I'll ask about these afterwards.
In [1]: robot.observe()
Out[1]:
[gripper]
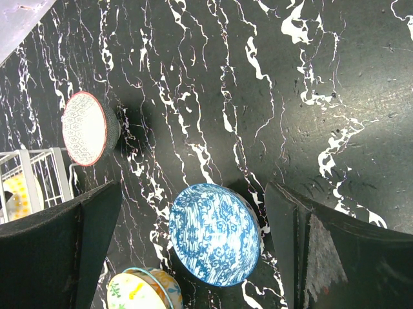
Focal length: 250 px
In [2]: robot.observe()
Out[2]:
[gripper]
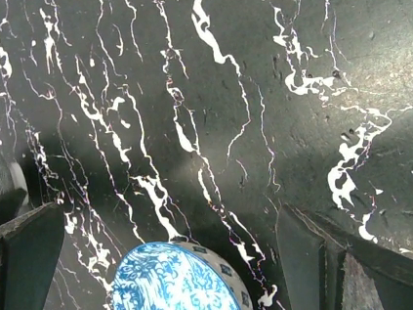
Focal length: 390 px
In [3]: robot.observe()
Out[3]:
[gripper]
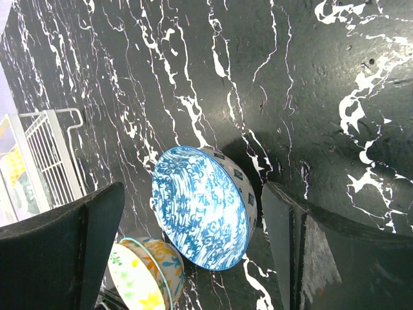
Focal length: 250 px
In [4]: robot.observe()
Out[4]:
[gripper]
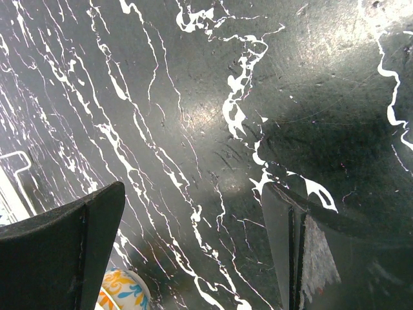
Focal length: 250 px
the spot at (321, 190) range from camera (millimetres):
155
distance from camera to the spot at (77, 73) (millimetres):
271
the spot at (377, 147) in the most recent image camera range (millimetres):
130
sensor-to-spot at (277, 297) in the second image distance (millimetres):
284
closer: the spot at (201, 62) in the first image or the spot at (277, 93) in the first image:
spot at (277, 93) in the first image
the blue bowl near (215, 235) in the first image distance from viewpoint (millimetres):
333
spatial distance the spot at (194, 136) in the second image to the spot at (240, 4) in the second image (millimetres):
101
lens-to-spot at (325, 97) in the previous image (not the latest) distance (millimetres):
188
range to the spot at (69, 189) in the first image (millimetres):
459
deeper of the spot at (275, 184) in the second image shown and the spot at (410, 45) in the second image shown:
spot at (275, 184) in the second image shown
